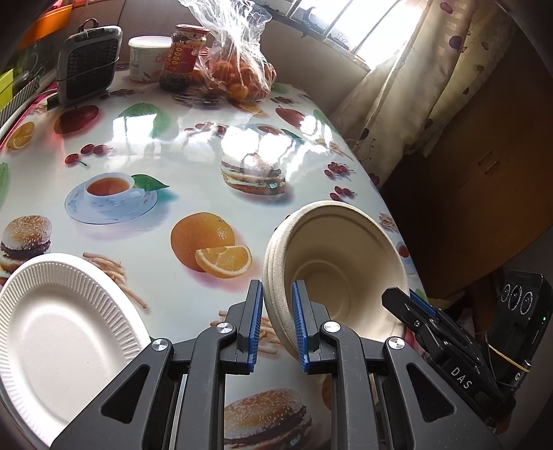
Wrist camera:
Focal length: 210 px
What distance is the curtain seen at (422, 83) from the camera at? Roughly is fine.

38 centimeters

